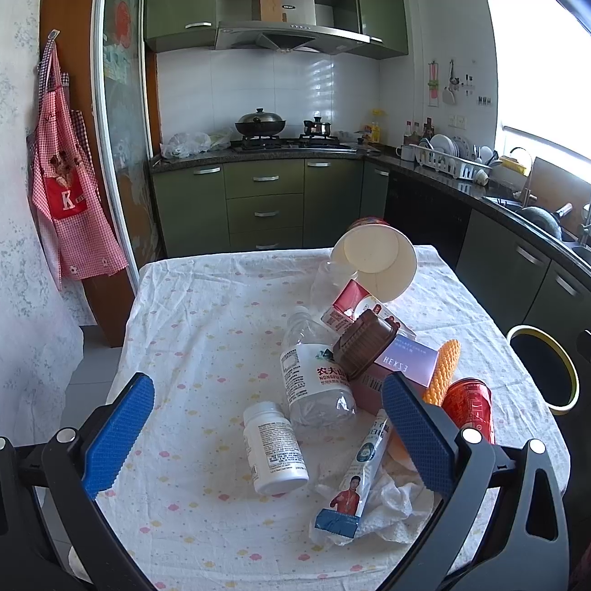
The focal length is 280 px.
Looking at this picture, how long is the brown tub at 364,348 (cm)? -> 5.8 cm or so.
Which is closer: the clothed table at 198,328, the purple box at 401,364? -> Pretty sure it's the purple box.
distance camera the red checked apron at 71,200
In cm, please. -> 76.9 cm.
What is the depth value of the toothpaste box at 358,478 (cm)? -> Around 18.6 cm.
